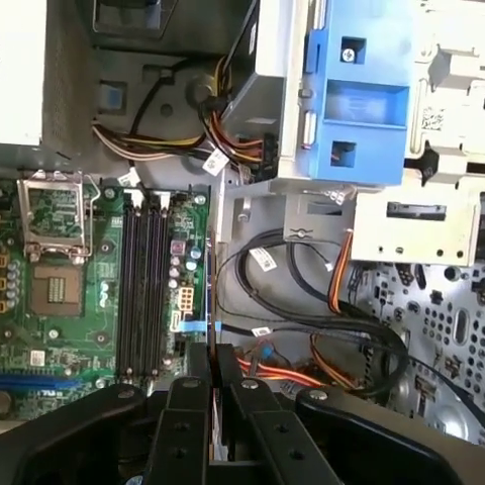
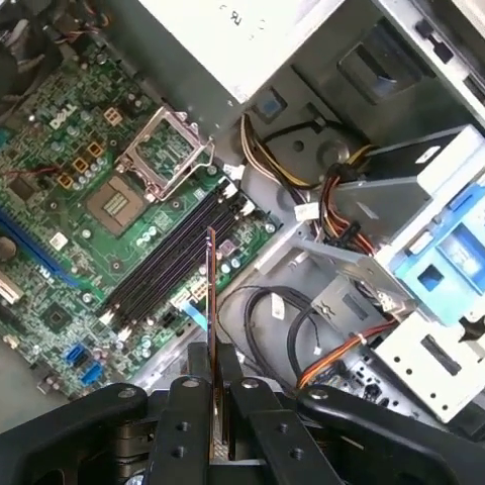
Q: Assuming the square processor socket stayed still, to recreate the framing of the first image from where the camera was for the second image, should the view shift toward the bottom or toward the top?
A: Toward the top
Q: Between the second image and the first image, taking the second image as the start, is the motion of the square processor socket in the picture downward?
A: Yes
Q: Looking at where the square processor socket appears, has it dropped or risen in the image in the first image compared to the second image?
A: Dropped
